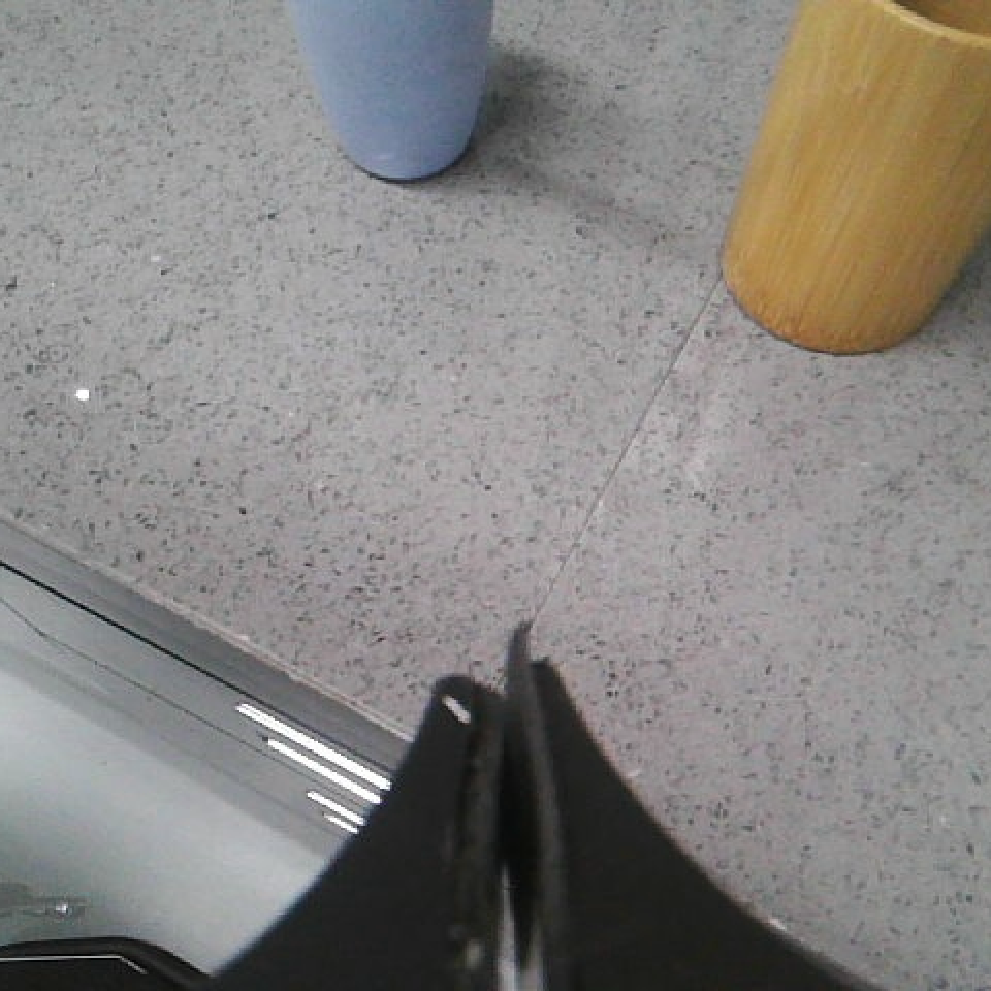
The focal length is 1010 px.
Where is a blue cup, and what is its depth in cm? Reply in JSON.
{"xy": [397, 67], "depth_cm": 34.3}
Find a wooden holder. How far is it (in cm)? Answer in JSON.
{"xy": [911, 112], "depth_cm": 27.1}
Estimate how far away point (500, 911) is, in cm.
9.7
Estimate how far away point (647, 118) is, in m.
0.421
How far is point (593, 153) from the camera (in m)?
0.412
